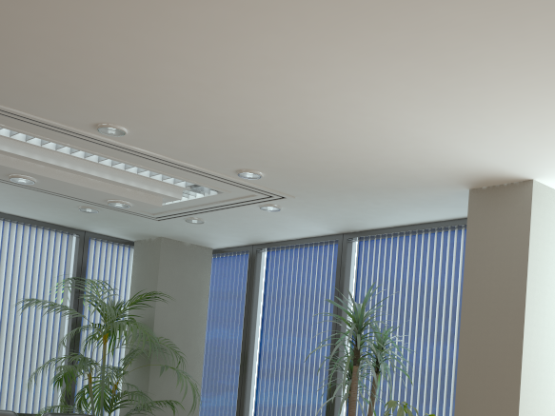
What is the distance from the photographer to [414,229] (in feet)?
28.1

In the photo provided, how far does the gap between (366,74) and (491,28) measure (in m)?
0.89

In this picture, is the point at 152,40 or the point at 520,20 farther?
the point at 152,40

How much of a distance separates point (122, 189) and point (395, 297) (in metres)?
3.03

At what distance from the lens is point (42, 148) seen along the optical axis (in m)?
7.06

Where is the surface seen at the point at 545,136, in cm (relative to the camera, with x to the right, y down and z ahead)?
(178, -47, 571)

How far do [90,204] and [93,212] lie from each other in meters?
0.35

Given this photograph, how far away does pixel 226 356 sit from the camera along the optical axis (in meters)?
10.6

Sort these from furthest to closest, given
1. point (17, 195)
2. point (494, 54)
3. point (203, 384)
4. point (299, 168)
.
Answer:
point (203, 384), point (17, 195), point (299, 168), point (494, 54)

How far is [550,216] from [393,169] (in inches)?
52.9

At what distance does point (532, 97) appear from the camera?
508cm

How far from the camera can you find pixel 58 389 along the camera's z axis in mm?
10035

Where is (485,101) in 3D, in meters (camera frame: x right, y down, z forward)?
(1.25, -0.63, 5.21)

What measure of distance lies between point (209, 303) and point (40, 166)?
436cm

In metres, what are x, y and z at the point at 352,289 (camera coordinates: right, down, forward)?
(0.83, 0.90, 9.22)

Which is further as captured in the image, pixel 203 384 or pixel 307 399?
pixel 203 384

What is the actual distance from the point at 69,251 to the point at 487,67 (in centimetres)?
687

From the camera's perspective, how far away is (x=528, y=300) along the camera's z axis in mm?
6507

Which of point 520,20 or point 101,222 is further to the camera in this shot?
point 101,222

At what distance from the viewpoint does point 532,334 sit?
6503mm

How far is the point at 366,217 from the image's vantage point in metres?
8.47

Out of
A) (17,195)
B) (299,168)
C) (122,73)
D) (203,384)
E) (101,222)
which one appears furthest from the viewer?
(203,384)

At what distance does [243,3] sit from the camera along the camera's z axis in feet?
14.0
